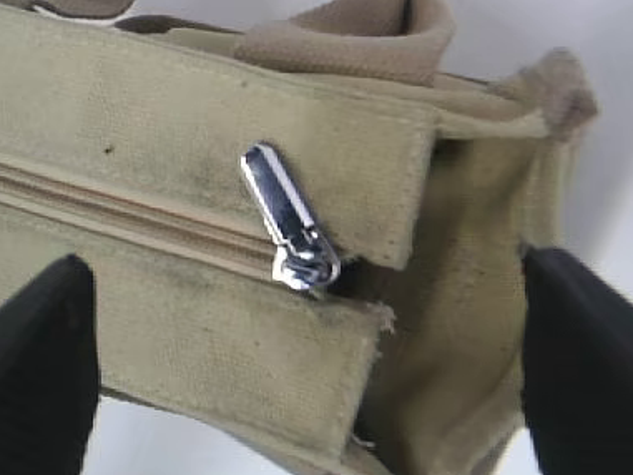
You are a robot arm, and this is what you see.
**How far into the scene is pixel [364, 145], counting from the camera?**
Looks like 194 millimeters.

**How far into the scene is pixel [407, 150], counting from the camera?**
Looks like 191 millimeters.

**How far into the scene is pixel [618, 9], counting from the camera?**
Looks like 329 millimeters.

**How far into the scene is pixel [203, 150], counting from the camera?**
Looks like 206 millimeters.

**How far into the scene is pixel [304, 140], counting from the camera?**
Looks like 198 millimeters.

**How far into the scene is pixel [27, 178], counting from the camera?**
Looks like 221 millimeters.

